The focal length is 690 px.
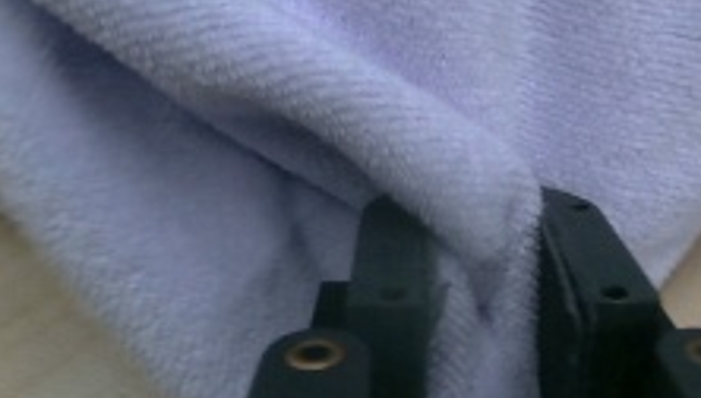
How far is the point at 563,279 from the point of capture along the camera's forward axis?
0.078 m

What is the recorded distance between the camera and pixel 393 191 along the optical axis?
0.296 feet

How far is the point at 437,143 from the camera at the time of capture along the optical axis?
0.087m

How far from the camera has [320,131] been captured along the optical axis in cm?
8.9

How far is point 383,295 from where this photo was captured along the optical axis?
7.5 cm

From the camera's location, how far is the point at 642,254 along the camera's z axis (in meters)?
0.104

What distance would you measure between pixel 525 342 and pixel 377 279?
24mm

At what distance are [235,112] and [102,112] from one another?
0.020 meters

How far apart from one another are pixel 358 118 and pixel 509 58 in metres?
0.029

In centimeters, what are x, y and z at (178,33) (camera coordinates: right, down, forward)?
(-2.1, -2.0, 8.5)

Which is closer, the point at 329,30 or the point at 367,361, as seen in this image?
the point at 367,361

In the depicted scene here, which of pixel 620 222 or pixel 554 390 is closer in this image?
pixel 554 390

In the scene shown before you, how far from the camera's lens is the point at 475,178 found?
88 mm

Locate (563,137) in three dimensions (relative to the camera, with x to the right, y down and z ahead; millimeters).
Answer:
(33, -9, 102)

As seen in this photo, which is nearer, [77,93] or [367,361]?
[367,361]

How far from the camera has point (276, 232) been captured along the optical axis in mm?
103

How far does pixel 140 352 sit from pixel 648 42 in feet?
0.284

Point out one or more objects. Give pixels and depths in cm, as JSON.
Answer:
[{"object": "cloth", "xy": [295, 30], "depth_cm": 8.7}]
